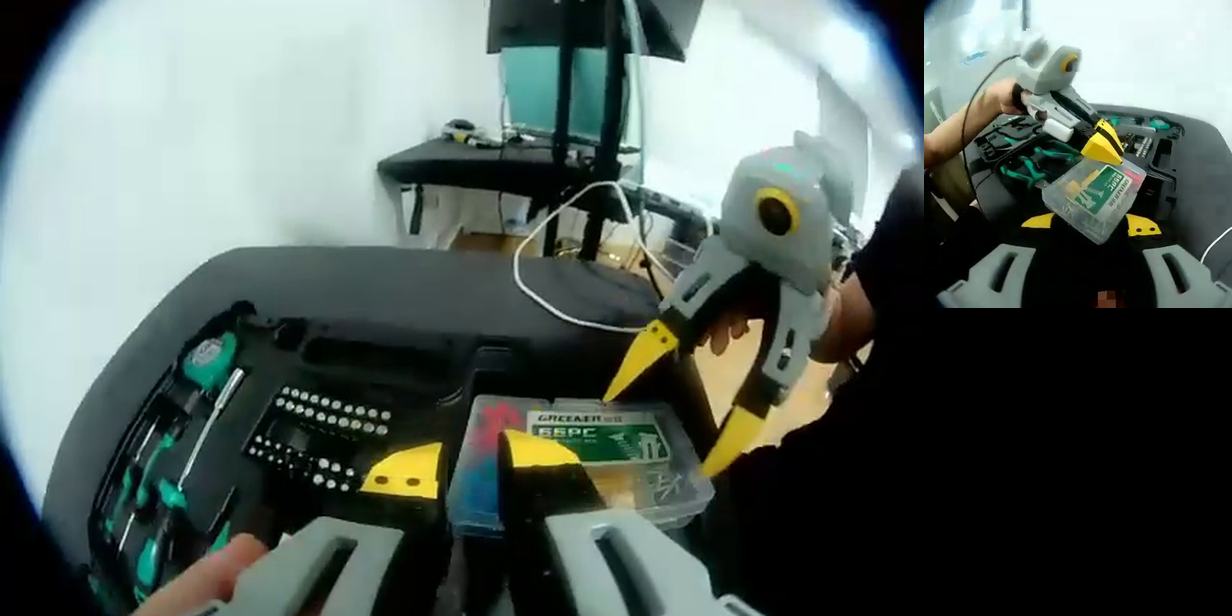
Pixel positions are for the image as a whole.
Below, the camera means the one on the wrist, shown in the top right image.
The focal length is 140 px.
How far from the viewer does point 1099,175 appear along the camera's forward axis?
14.7 centimetres

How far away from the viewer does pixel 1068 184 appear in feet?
0.443

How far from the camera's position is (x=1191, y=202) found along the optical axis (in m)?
0.119

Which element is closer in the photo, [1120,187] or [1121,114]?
[1120,187]

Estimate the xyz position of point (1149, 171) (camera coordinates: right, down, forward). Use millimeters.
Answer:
(97, 24, 165)

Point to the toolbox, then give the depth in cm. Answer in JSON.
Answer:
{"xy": [1169, 160], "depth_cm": 16.7}

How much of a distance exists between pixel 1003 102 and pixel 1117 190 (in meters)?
0.204

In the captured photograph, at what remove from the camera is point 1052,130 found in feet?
0.500

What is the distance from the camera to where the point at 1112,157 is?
15.7 centimetres

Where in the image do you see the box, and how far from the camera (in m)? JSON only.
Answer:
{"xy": [1093, 193], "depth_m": 0.130}

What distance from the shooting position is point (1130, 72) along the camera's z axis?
1.720 feet

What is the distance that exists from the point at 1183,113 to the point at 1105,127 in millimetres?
516

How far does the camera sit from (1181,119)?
392 millimetres

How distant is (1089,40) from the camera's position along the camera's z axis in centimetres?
55.7

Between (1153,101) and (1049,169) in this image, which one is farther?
(1153,101)

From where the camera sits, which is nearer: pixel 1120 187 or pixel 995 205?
pixel 1120 187

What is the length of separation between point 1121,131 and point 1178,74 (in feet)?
1.405

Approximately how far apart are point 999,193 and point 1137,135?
0.918 ft

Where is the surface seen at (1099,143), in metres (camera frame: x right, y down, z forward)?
(0.024, -0.012, 0.151)
